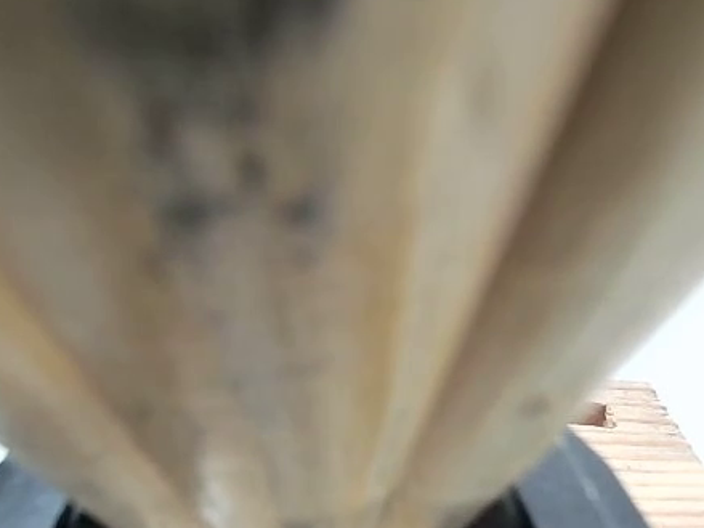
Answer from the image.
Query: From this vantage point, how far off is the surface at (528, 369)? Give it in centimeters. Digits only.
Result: 5.2
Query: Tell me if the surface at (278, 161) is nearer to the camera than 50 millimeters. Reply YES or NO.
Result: YES
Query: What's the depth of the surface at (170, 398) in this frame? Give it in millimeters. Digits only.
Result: 49
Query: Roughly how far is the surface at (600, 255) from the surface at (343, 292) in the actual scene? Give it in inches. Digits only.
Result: 1.0
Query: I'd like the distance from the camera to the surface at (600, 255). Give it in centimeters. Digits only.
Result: 4.8
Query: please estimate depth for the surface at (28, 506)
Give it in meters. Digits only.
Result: 0.051
